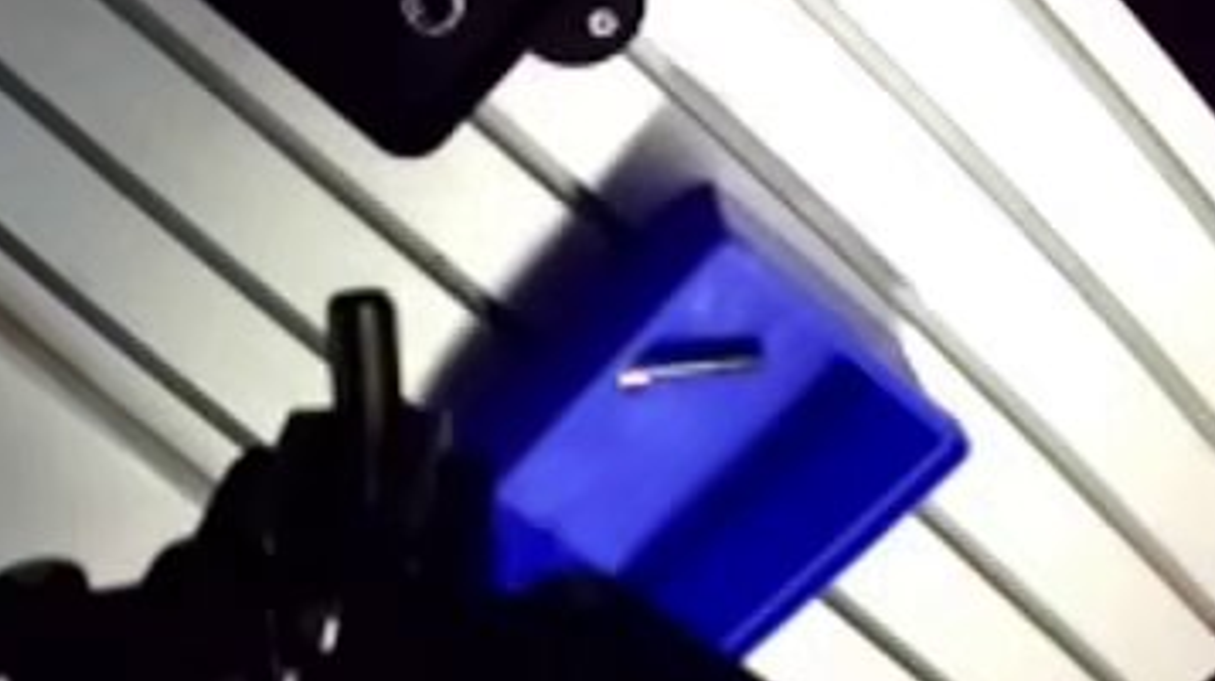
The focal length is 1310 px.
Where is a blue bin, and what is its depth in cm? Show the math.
Location: (784, 457)
Edge pixels: (550, 308), (816, 595)
Apparent span = sqrt((816 - 550)**2 + (595 - 308)**2) = 391 px
Actual span ~ 13.1 cm
Distance from the camera = focal length * actual span / apparent span = 1310 * 13.1 / 391 = 43.9 cm
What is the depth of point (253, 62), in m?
0.41
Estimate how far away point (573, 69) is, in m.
0.41
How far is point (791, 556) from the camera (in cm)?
41.2
